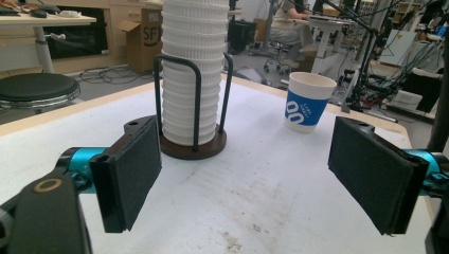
Report the longest visible dimension of the cup. -> 106 mm
Between the round black stool @ (36, 91) and the cup, what's closest to the camera? -> The cup
What's the 3D distance the cup @ (310, 87) to the round black stool @ (36, 91)? -> 1062 mm
Does a 100 mm opening suffice to grasp the cup across its width? Return a boolean. -> True
